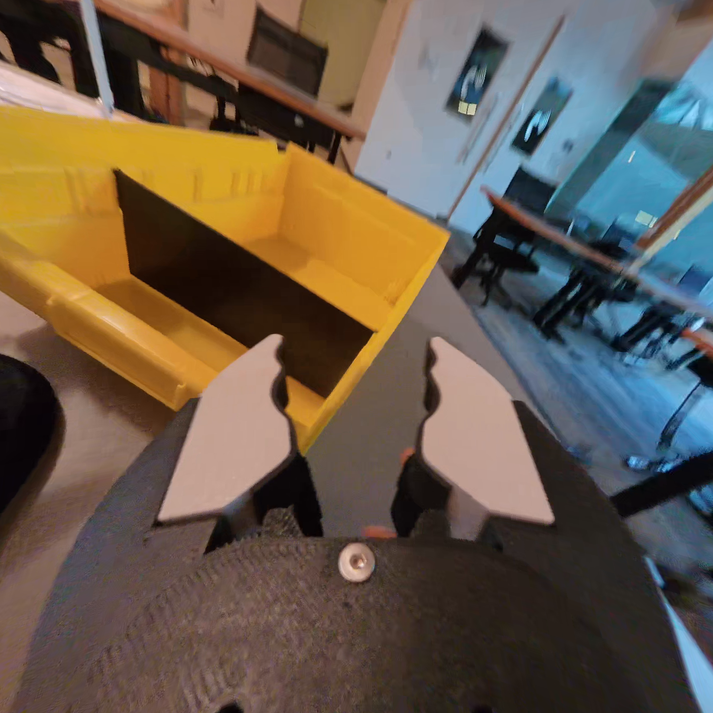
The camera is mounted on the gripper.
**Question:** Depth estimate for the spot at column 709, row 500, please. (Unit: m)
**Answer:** The spot at column 709, row 500 sits about 1.73 m away.

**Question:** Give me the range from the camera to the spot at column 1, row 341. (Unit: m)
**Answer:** The camera is 0.17 m from the spot at column 1, row 341.

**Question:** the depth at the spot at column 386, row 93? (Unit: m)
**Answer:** 3.67 m or so.

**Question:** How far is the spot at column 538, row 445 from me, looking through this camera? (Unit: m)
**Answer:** Estimated at 0.08 m.

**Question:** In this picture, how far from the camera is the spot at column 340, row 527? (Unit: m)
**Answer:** Depth: 0.17 m.

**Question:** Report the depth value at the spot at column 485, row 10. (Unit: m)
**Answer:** I'd say 3.30 m.

